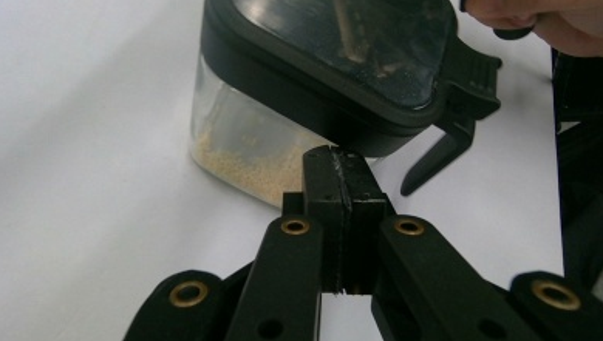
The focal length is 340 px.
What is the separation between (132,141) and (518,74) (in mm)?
298

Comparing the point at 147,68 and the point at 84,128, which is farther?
the point at 147,68

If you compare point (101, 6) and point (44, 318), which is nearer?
point (44, 318)

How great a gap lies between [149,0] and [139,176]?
0.355 ft

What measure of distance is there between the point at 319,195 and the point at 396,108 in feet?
0.135

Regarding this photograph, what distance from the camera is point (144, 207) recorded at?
140 mm

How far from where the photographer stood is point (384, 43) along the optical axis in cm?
11.1

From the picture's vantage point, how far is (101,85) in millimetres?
156

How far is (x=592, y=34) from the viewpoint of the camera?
183 millimetres

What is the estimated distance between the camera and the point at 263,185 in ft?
0.489

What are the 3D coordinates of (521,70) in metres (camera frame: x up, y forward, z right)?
(0.086, 0.286, 0.188)

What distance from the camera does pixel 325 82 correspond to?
0.079 meters

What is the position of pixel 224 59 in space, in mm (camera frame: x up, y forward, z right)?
(34, 101, -23)

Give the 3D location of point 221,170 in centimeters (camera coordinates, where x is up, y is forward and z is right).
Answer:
(0.0, 15.0, -3.6)

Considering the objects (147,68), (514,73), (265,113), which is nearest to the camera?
(265,113)

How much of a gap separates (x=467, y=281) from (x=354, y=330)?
107 mm

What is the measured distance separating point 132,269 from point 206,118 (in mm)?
66

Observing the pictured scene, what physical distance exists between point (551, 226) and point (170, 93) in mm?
246

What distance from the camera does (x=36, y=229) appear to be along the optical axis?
124 millimetres

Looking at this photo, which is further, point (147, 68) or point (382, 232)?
point (147, 68)

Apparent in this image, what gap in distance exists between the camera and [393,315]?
7.1cm

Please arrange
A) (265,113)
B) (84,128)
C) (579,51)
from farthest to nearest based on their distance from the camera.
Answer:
(579,51), (84,128), (265,113)

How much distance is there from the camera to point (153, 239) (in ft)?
0.446
